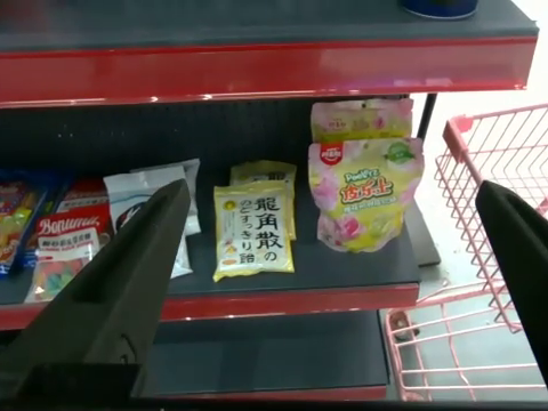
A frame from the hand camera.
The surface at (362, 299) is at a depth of 0.61 m.
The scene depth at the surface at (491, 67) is 0.29 m.
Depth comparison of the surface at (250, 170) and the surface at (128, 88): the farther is the surface at (250, 170).
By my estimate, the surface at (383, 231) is 0.61 m from the camera.
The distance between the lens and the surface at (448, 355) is 0.97 m.
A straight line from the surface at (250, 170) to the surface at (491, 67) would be 0.52 m long.
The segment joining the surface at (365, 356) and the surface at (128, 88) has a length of 0.82 m.
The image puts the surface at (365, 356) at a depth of 0.90 m.
